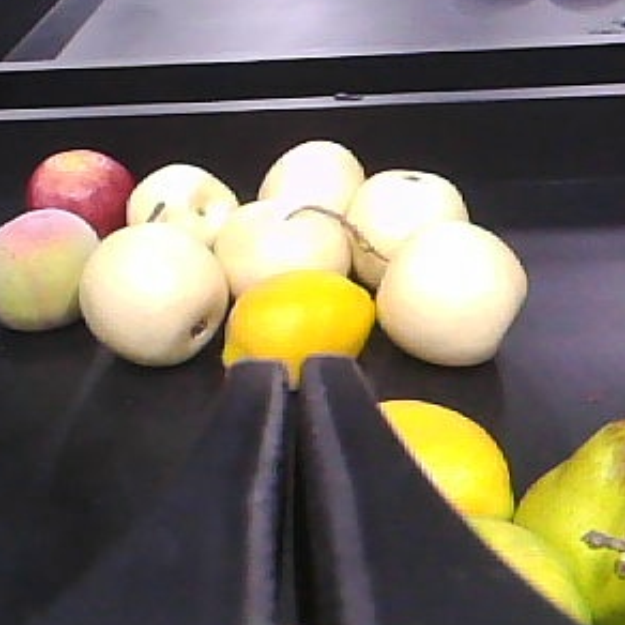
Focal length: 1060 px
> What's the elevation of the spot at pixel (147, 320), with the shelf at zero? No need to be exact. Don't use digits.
four centimetres
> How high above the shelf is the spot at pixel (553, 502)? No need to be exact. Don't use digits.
six centimetres
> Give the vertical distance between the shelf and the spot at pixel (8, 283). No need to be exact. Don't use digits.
four centimetres
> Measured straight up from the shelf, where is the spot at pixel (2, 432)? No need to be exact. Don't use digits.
zero centimetres
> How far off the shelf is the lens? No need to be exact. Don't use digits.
thirty-six centimetres
